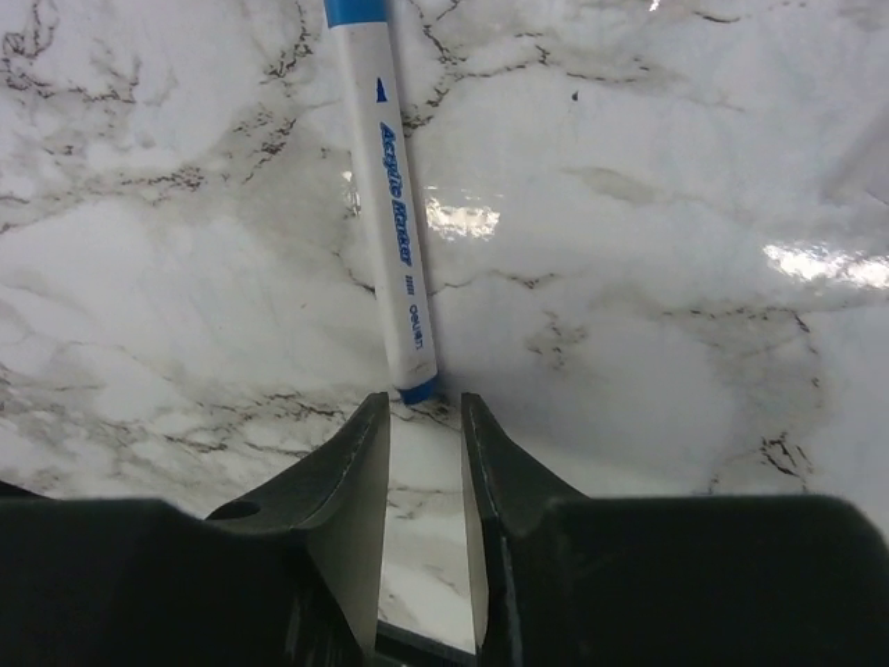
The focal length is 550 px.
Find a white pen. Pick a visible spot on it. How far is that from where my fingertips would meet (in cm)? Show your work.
Where the fingertips would meet: pixel (425, 408), depth ≈ 14.9 cm
White pen: pixel (356, 21), depth ≈ 11.1 cm
Forward = object depth - fingertip depth = 11.1 - 14.9 = -3.8 cm
Right of the fingertips ≈ -1.3 cm
Down from the fingertips ≈ -8.4 cm
Total distance = sqrt(forward^2 + right^2 + down^2) = sqrt((-3.8)^2 + (-1.3)^2 + (-8.4)^2) = 9.3 cm
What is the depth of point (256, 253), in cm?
15.7
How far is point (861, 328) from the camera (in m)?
0.113
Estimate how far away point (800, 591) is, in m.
0.031
